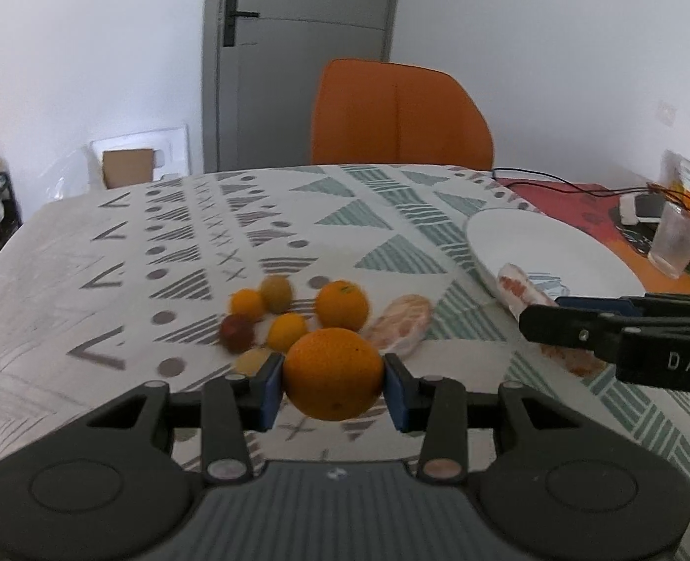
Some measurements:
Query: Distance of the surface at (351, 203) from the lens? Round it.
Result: About 0.42 m.
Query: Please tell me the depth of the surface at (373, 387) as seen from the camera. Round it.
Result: About 0.13 m.
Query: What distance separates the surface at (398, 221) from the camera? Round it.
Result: About 0.39 m.
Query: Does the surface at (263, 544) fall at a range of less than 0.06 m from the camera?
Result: Yes.
